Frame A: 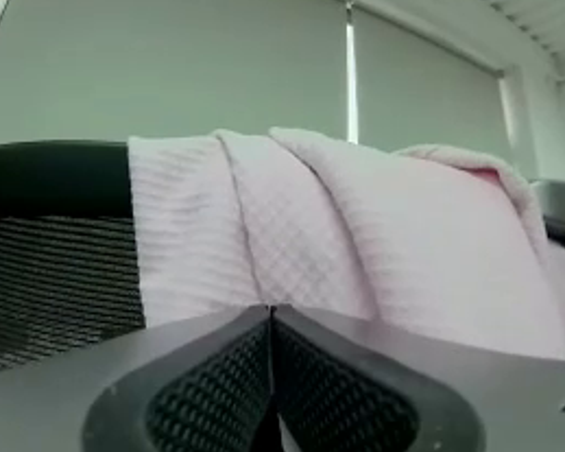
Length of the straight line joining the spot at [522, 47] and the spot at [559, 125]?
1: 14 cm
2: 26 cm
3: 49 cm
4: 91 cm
4: 91 cm
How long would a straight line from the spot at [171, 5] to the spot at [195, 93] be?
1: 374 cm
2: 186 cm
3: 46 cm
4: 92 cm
3: 46 cm
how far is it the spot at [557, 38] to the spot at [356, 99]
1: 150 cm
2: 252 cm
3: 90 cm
2: 252 cm
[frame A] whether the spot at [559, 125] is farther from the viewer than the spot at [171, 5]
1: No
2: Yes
2: Yes
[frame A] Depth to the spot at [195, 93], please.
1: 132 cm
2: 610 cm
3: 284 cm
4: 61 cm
1: 132 cm
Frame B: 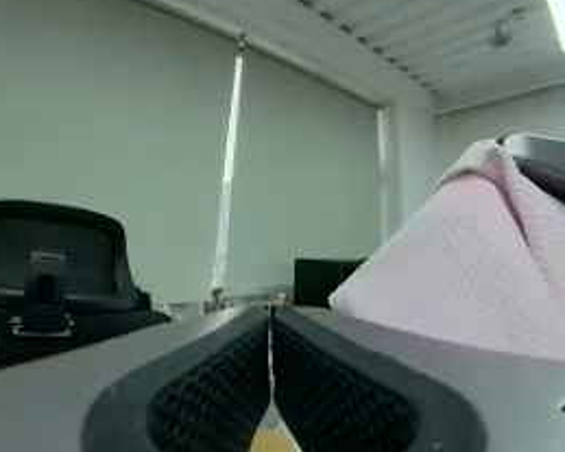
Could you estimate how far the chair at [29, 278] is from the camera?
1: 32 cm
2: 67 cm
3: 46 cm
3: 46 cm
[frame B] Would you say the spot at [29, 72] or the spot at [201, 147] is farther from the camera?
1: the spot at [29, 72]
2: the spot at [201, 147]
2: the spot at [201, 147]
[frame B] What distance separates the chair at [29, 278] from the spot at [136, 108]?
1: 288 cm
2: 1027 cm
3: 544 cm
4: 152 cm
4: 152 cm
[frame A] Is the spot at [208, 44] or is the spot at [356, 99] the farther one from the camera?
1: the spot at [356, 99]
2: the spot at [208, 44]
1: the spot at [356, 99]
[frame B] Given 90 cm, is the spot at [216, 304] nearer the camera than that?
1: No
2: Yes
1: No
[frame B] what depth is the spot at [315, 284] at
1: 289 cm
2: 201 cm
2: 201 cm
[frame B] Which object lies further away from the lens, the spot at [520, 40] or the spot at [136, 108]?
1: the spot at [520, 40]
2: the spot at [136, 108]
1: the spot at [520, 40]
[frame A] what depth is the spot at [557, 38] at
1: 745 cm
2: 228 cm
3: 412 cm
2: 228 cm
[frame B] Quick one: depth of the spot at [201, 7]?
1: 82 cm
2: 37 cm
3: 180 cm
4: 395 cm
3: 180 cm
